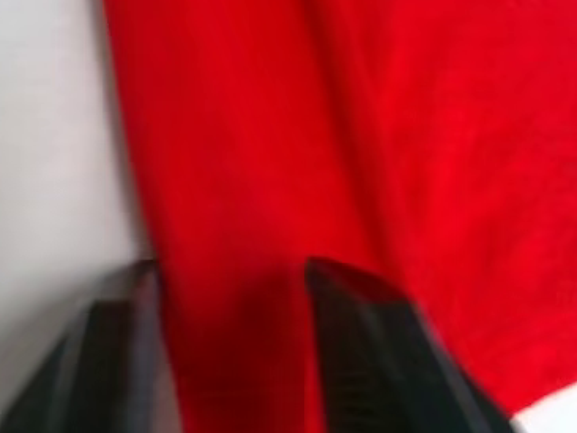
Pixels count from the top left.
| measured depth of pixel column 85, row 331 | 7.1 cm. |
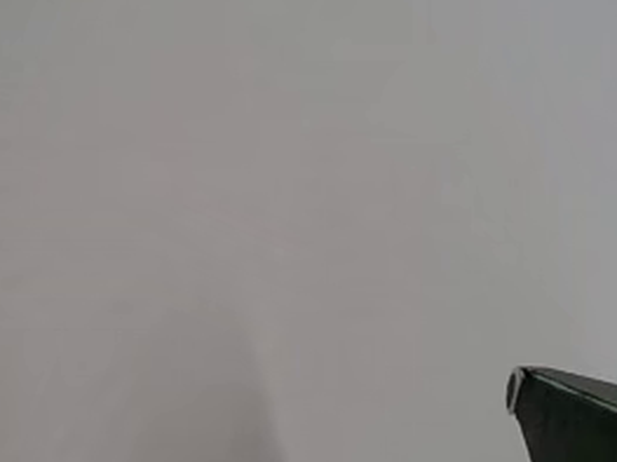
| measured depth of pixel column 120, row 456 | 12.0 cm. |
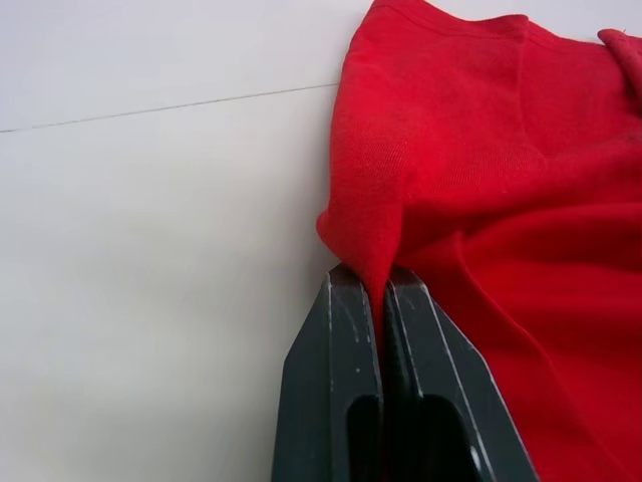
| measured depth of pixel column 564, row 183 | 11.4 cm. |
